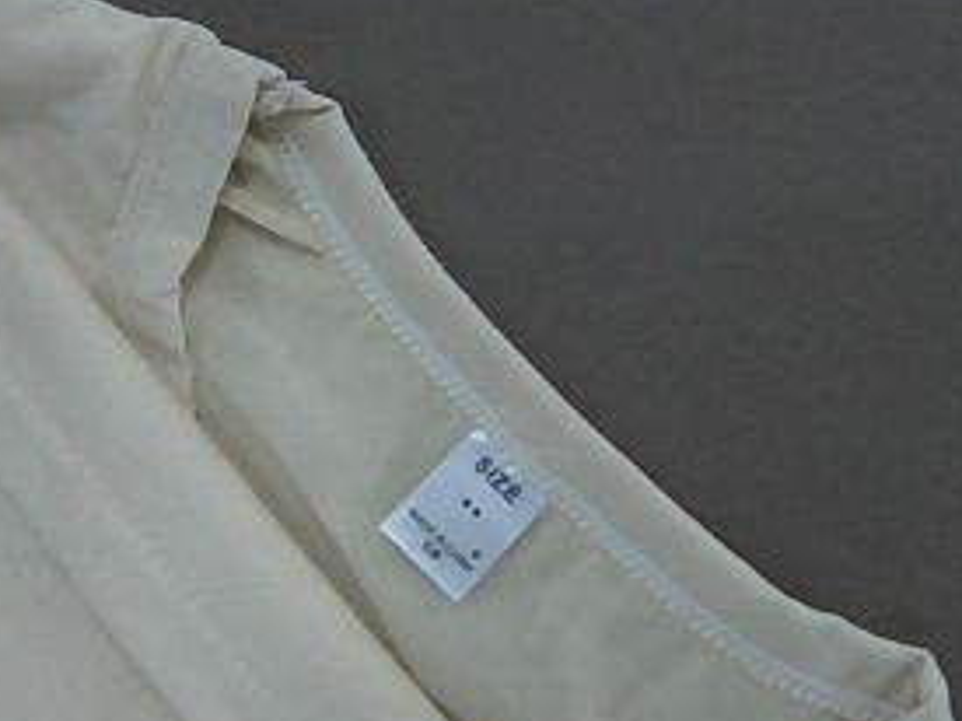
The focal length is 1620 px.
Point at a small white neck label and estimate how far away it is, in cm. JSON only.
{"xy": [474, 502], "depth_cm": 30.3}
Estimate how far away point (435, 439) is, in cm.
30.6
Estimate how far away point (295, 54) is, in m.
0.316
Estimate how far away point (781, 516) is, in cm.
29.9
